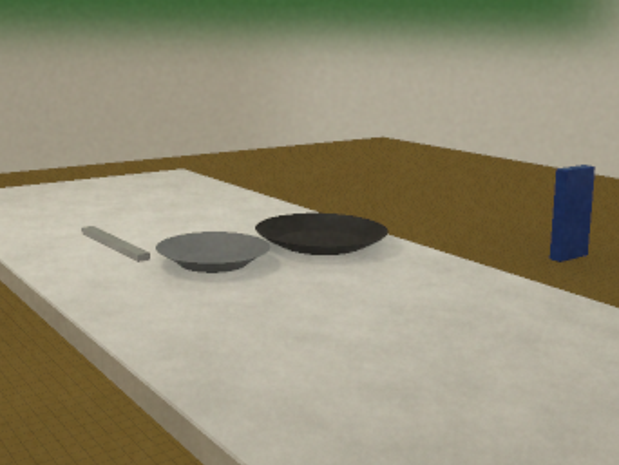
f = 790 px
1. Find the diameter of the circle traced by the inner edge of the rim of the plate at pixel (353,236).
About 187 millimetres.
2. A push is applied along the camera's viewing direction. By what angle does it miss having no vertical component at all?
About 15°.
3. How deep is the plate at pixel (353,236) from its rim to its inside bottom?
About 20 millimetres.
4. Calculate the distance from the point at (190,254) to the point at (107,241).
About 128 millimetres.
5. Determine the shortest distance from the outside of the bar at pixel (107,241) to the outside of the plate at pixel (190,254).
About 16 millimetres.
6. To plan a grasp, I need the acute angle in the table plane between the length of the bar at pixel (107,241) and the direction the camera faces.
About 41°.
